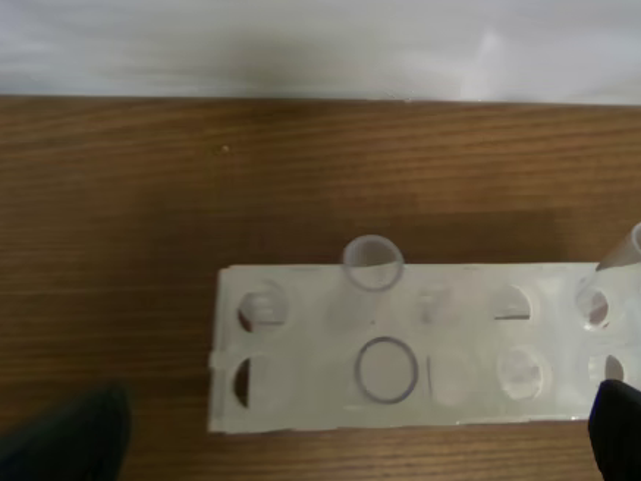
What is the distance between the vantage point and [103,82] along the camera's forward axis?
0.293 metres

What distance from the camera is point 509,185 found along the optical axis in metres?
0.281

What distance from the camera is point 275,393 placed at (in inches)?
6.06

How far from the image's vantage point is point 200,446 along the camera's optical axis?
0.232 meters

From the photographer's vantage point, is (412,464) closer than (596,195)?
Yes

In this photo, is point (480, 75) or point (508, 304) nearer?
point (508, 304)

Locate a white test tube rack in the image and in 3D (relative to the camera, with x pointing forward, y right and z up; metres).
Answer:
(468, 386), at (0.154, 0.049, -0.048)

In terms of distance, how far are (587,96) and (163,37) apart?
0.862 feet

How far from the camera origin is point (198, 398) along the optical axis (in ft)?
0.782

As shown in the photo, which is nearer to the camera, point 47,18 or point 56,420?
point 56,420

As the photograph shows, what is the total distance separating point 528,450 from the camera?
0.231m

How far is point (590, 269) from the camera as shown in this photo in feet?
0.554

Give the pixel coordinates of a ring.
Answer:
(386,370)

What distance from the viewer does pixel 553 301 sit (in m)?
0.165

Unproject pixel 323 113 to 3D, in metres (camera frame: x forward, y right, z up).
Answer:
(0.298, 0.003, 0.080)

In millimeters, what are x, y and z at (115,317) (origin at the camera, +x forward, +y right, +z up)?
(253, -105, -40)

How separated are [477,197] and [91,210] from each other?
222 mm

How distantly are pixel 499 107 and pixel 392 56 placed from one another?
85 mm

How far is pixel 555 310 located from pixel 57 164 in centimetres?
27.6

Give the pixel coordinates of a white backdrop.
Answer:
(367, 27)
